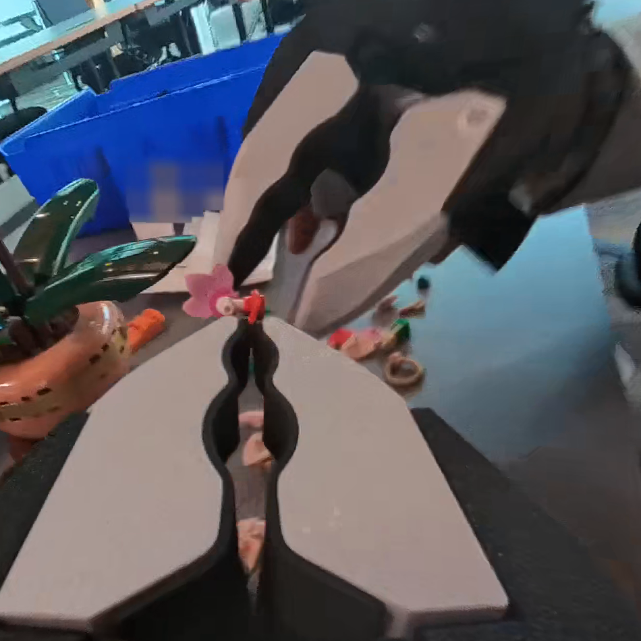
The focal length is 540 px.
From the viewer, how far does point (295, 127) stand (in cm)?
18.0

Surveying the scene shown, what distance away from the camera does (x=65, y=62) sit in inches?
97.69

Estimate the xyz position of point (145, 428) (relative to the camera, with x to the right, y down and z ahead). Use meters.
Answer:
(-0.030, 0.018, 0.087)

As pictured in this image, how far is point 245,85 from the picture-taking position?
44.0 centimetres

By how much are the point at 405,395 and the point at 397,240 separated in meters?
0.124

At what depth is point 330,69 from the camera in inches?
7.40

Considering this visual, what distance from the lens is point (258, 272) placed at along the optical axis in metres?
0.374

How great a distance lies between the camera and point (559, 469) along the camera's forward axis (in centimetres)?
21.7

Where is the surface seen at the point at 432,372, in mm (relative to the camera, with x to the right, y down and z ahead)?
(52, 26, 275)

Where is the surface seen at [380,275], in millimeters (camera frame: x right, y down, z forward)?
(15, -12, 159)

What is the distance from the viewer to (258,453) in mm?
245

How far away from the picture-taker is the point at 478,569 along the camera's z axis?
0.069 m

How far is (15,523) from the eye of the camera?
69 millimetres
